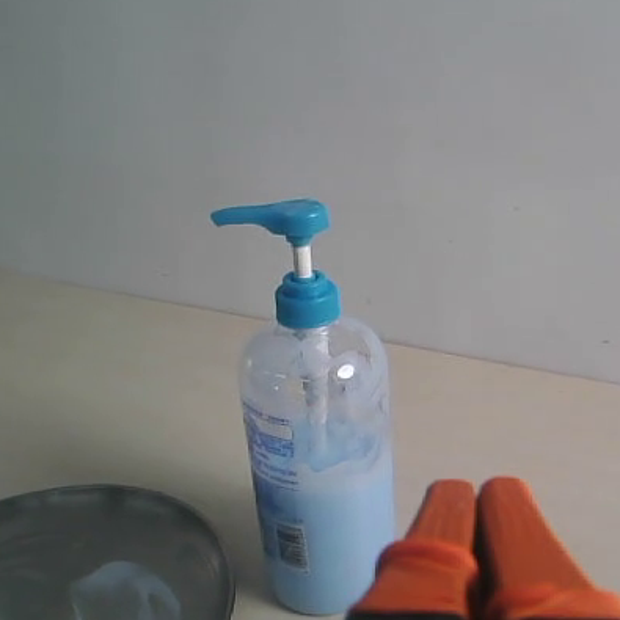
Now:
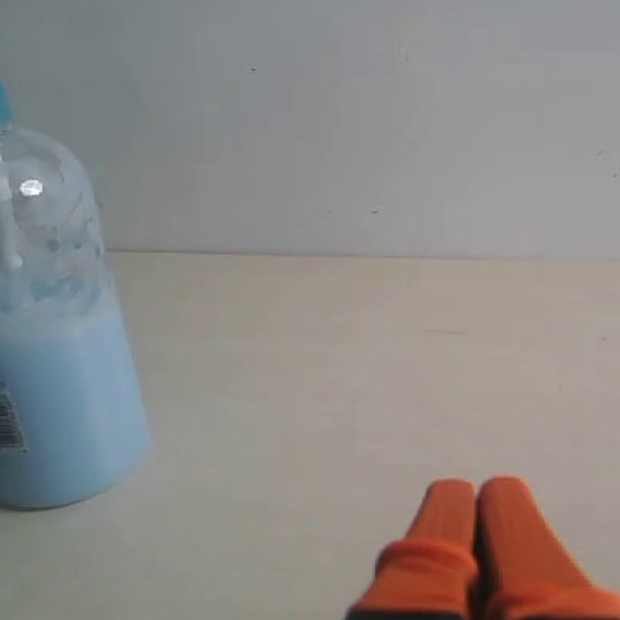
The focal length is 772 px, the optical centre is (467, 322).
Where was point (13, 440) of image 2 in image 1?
[299, 562]
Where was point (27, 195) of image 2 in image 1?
[342, 378]
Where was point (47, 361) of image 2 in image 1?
[335, 509]
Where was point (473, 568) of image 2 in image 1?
on the gripper
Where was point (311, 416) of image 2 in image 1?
hidden
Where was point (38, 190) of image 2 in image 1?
[350, 374]
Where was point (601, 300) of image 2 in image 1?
out of view
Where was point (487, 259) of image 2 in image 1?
out of view
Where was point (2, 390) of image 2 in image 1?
[299, 525]
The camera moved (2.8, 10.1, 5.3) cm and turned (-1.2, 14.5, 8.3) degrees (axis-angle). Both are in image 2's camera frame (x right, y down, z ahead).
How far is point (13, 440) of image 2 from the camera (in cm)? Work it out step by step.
Same point in image 1: (299, 562)
Lens distortion: small
With the camera's turn undone = (299, 562) rotated by (1.2, -14.5, -8.3) degrees = (120, 603)
Shift in y = 603 - 440 = 163 px
Pixels from centre = 603 - 322 = 281 px
Depth = (focal length * move down - pixels from centre * move ahead) / shift = (772 * 10.1 - 281 * 5.3) / 163 = (7797.2 - 1489.3) / 163 = 6307.9 / 163 = 38.7 cm
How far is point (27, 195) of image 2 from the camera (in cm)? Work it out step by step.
Same point in image 1: (342, 378)
Lens distortion: small
With the camera's turn undone = (342, 378) rotated by (1.2, -14.5, -8.3) degrees = (139, 399)
Shift in y = 399 - 195 = 204 px
Pixels from centre = 399 - 322 = 77 px
Depth = (focal length * move down - pixels from centre * move ahead) / shift = (772 * 10.1 - 77 * 5.3) / 204 = (7797.2 - 408.1) / 204 = 7389.1 / 204 = 36.2 cm
